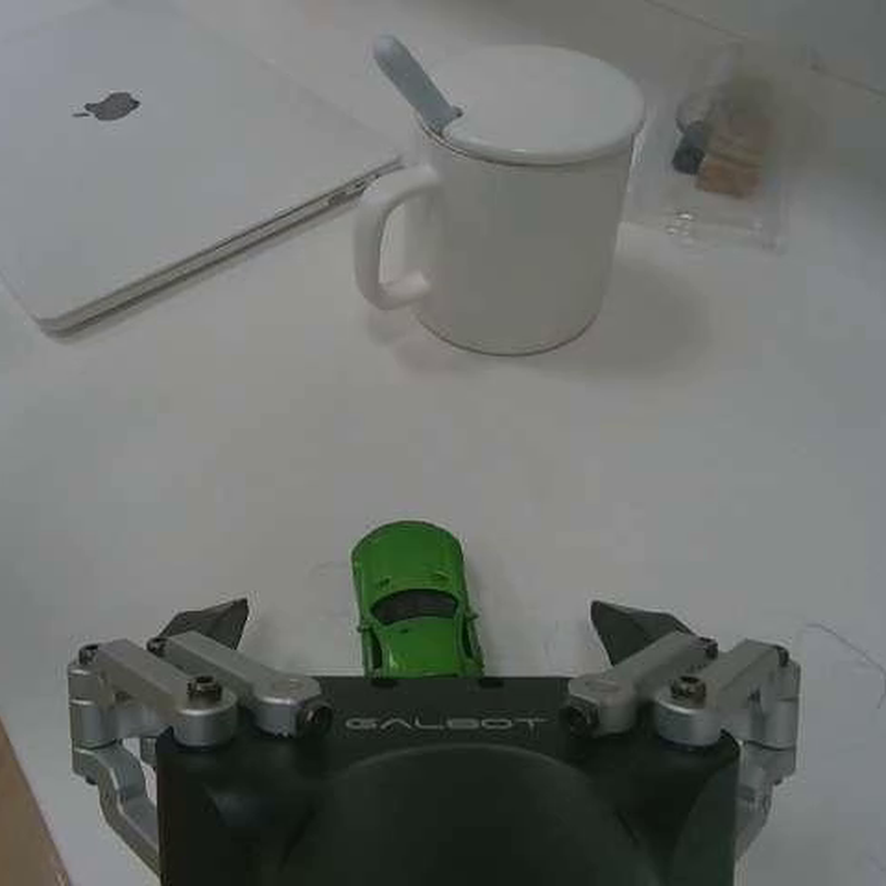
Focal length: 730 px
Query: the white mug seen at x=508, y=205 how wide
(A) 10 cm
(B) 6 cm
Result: A
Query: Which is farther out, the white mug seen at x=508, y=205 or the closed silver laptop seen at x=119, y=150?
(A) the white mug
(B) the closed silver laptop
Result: B
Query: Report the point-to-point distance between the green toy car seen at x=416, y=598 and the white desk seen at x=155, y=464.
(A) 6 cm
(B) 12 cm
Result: B
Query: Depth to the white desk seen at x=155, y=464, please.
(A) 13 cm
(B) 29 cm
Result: B
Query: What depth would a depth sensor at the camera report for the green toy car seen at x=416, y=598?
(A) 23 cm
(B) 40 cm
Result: A
